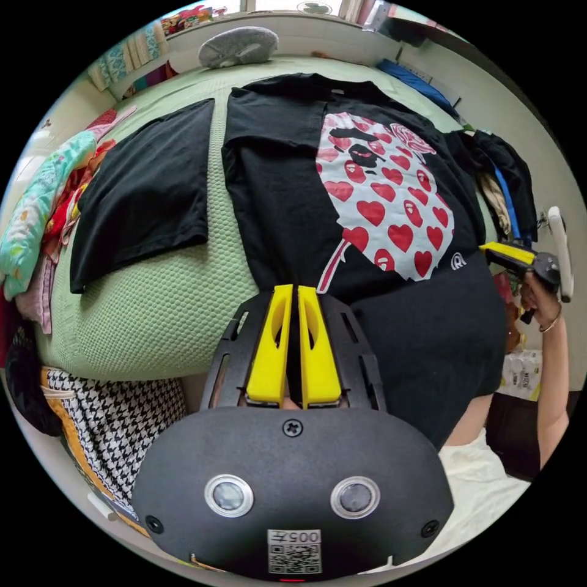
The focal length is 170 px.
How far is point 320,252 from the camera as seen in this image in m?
0.19

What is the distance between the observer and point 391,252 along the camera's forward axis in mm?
201

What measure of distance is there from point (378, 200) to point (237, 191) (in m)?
0.19

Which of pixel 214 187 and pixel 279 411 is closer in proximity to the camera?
pixel 279 411

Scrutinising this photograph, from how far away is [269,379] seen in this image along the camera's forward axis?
2.65 inches

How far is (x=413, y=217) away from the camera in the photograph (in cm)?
20.1

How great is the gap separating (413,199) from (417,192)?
2.3 centimetres

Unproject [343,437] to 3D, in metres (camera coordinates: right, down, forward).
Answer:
(0.015, 0.046, 0.044)

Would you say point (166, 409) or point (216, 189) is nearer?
point (216, 189)

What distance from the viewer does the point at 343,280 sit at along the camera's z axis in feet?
0.62

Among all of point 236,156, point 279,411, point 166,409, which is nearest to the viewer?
point 279,411

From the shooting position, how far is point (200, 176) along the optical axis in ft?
0.56

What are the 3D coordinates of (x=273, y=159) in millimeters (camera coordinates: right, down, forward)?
(-32, -197, 196)

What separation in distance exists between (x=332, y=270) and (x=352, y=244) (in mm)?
44

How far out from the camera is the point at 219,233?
7.25 inches

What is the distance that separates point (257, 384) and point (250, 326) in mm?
33

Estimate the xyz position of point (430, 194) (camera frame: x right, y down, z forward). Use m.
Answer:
(0.230, -0.178, 0.206)

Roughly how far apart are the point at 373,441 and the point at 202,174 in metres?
0.29

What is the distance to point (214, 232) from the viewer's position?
183 millimetres

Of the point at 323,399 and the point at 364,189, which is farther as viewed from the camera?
the point at 364,189

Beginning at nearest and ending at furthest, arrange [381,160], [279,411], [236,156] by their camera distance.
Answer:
[279,411]
[236,156]
[381,160]

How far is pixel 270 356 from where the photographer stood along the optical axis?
0.08 m

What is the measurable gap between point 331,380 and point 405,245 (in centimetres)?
21.8
